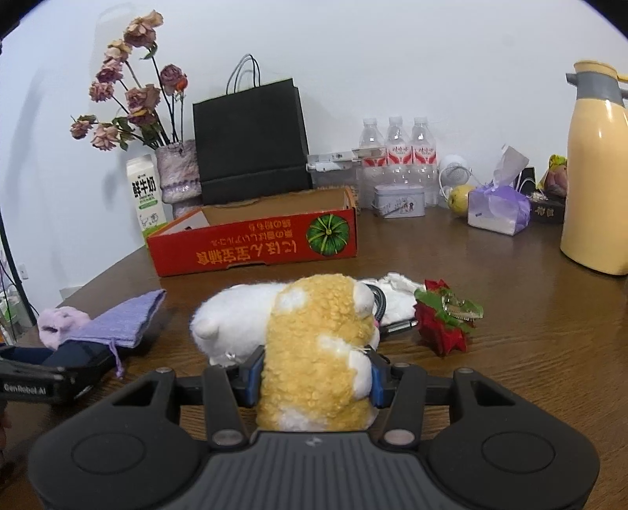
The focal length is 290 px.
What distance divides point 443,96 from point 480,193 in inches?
13.00

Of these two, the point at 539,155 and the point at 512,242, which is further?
the point at 539,155

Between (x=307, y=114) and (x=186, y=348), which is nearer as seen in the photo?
(x=186, y=348)

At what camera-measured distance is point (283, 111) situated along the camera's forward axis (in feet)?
1.74

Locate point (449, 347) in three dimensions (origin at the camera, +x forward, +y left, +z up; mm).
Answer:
(196, -98, -48)

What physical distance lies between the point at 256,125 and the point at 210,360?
0.56m

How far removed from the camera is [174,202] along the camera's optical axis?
631 mm

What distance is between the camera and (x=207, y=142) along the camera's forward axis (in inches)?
22.84

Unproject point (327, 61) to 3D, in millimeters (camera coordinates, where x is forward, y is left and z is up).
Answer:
(563, -29, 543)

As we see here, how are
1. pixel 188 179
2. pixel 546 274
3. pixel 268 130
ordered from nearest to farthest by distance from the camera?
pixel 546 274, pixel 268 130, pixel 188 179

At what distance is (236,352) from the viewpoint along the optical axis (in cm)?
15.1

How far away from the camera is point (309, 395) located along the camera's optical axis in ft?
0.33

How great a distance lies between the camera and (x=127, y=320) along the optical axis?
0.795 feet

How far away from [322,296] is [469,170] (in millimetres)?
625

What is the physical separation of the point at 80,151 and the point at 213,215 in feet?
2.24

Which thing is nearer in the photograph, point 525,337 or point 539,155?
point 525,337

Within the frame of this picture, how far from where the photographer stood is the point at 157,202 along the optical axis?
62.0cm

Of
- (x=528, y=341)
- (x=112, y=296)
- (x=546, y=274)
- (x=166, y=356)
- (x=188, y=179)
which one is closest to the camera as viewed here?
(x=528, y=341)

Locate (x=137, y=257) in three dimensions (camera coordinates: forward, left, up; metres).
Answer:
(0.587, 0.416, 0.058)

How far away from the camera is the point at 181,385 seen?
87 millimetres

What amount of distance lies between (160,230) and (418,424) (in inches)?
19.49

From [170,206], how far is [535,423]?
0.81 m

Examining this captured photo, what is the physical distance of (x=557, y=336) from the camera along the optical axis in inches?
7.50
